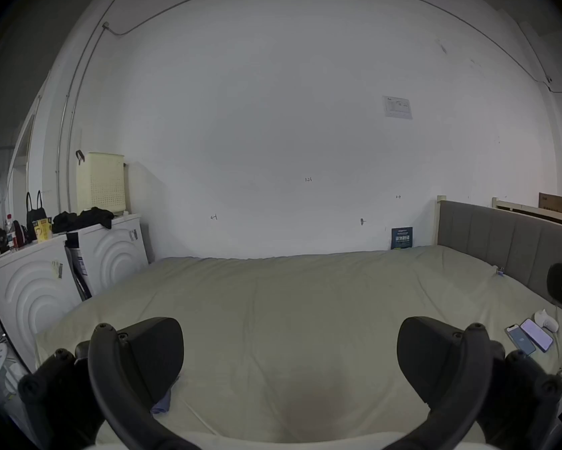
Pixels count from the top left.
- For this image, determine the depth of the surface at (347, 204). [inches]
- The depth of the surface at (347, 204) is 45.4 in.
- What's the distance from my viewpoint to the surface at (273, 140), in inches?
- The depth of the surface at (273, 140) is 44.1 in.
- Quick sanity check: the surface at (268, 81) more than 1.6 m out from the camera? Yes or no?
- No.
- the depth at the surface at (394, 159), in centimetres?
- From the lens, the surface at (394, 159) is about 106.4 cm away.
